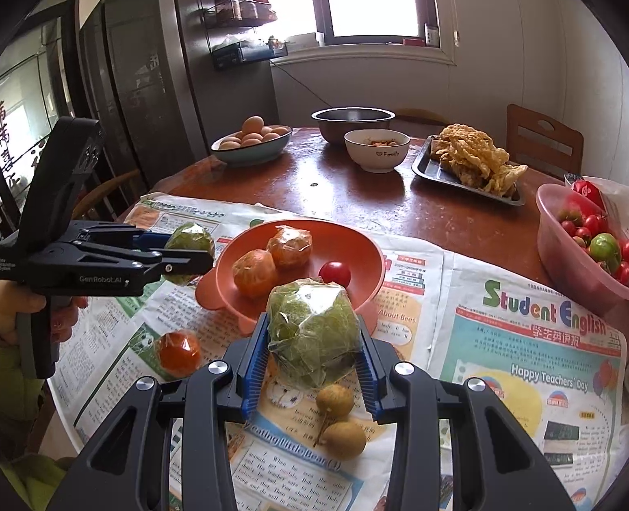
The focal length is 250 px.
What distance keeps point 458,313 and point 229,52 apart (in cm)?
102.1

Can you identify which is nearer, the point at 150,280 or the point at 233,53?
the point at 150,280

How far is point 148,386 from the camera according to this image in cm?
5.9

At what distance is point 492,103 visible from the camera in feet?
2.517

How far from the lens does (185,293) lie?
0.238m

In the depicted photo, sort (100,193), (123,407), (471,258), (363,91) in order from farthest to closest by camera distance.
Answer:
(363,91), (100,193), (471,258), (123,407)

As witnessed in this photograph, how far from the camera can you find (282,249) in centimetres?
22.5

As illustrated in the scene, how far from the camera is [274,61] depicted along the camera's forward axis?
99.1 centimetres

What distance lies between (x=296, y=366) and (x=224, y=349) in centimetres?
13.2

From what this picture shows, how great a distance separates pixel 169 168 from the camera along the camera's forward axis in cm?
87.9

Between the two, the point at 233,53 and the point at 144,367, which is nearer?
the point at 144,367

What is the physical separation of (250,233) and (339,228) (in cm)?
9.6

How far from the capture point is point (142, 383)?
0.195ft

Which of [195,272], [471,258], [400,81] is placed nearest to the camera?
[195,272]

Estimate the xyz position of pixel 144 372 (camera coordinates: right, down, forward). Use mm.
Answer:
(-155, 107, 171)

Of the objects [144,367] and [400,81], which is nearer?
[144,367]

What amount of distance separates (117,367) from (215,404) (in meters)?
0.213

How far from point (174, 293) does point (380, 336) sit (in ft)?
0.699

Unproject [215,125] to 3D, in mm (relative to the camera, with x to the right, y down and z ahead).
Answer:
(-385, -511, 827)

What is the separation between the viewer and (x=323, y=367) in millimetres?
85

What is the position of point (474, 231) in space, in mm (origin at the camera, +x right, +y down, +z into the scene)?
(205, -32, 270)

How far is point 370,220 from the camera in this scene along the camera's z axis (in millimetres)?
303

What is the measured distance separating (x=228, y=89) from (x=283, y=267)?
963 mm
